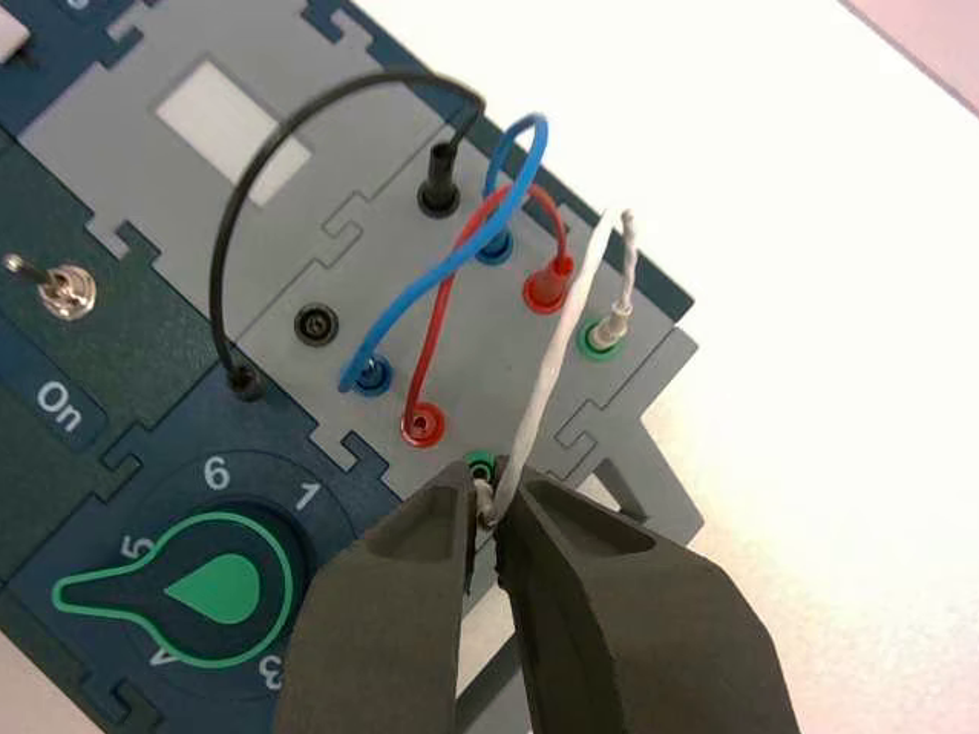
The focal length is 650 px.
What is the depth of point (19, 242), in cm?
20.5
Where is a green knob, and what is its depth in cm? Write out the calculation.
Position in the image: (203, 590)
Opposite edges: (158, 539), (220, 667)
Span in the image = sqrt((220 - 158)**2 + (667 - 539)**2) = 142 px
Physical span ~ 3.8 cm
Distance from the camera = focal length * physical span / span in the image = 650 * 3.8 / 142 = 17.4 cm
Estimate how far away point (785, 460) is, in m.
0.29
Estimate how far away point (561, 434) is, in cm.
20.3
